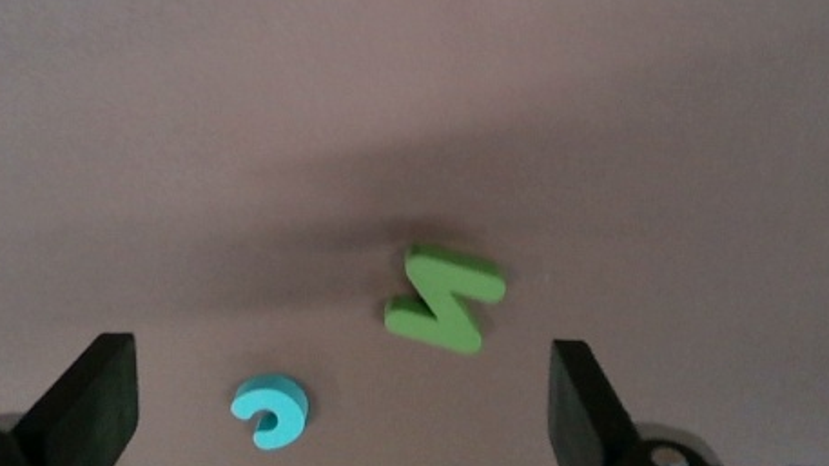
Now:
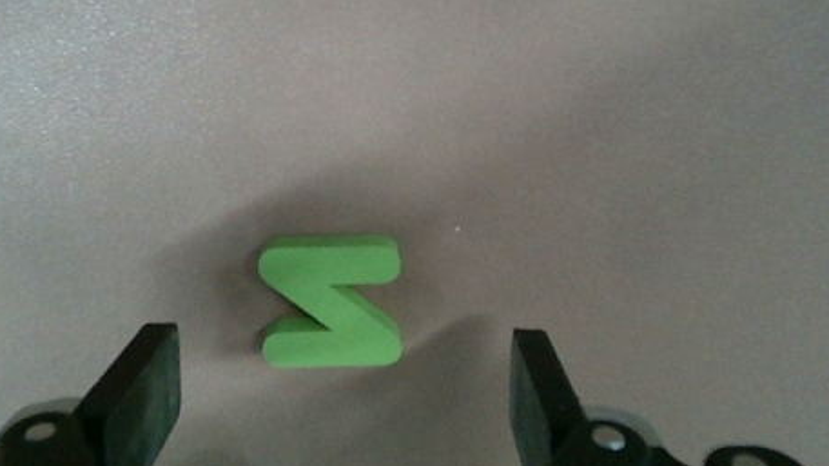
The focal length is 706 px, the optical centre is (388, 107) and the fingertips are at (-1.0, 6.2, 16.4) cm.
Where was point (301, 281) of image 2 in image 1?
[430, 282]
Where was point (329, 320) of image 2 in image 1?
[439, 313]
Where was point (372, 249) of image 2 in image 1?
[487, 276]
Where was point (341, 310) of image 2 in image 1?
[450, 310]
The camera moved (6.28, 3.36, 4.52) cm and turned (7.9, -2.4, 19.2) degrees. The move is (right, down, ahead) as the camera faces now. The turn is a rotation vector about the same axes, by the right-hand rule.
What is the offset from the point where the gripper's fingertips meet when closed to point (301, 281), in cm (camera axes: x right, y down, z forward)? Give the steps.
Match in image 1: (430, 282)
Lens distortion: small
With the camera's turn undone = (430, 282) rotated by (-7.9, 2.4, -19.2) degrees = (536, 359)
Shift in x = 536 - 301 = 235 px
Pixels from centre = 536 - 388 = 148 px
Depth = (focal length * move right - pixels from centre * move ahead) / shift = (706 * 6.28 - 148 * 4.52) / 235 = (4433.68 - 668.96) / 235 = 3764.72 / 235 = 16.0 cm
Right of the camera = (x - centre x) * depth / focal length = (301 - 388) * 16.0 / 706 = -2.0 cm
Down from the camera = (y - centre y) * depth / focal length = (281 - 107) * 16.0 / 706 = 3.9 cm
Offset = (right, down, depth) - fingertips = (-2.0, 3.9, 16.0) - (-1.0, 6.2, 16.4) = (-1.0, -2.3, -0.4) cm
If I closed now, would that point be between the fingertips? no
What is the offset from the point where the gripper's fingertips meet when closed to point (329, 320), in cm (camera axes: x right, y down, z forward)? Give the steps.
Match in image 1: (439, 313)
Lens distortion: small
With the camera's turn undone = (439, 313) rotated by (-7.9, 2.4, -19.2) degrees = (557, 388)
Shift in x = 557 - 329 = 228 px
Pixels from centre = 557 - 388 = 169 px
Depth = (focal length * move right - pixels from centre * move ahead) / shift = (706 * 6.28 - 169 * 4.52) / 228 = (4433.68 - 763.88) / 228 = 3669.8 / 228 = 16.1 cm
Right of the camera = (x - centre x) * depth / focal length = (329 - 388) * 16.1 / 706 = -1.3 cm
Down from the camera = (y - centre y) * depth / focal length = (320 - 107) * 16.1 / 706 = 4.9 cm
Offset = (right, down, depth) - fingertips = (-1.3, 4.9, 16.1) - (-1.0, 6.2, 16.4) = (-0.3, -1.3, -0.3) cm
If I closed now, would that point be between the fingertips? maybe
